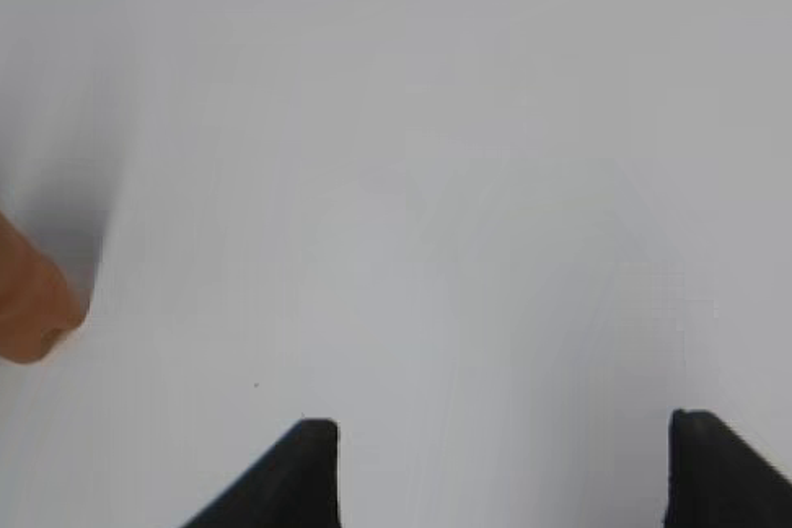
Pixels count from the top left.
Q1. Would moving the gripper 60 centimetres in its pointing direction leave it still before the bottle at column 33, row 307?
1: No
2: Yes
A1. 1

Q2. You're trying to reach the bottle at column 33, row 307. Move left or right?
1: right
2: left
A2. 2

